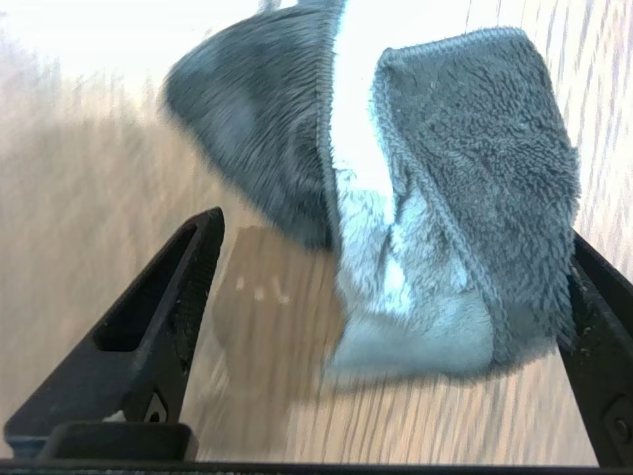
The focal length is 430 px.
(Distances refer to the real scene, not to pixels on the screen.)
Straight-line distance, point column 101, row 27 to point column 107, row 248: 11.1 cm.
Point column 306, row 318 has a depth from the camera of 24.3 cm.
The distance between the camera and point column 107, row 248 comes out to 23.3 cm.
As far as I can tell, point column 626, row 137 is 22.7 cm from the camera.
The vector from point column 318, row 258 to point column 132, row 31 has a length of 14.7 cm.
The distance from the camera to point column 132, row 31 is 21.0 cm.
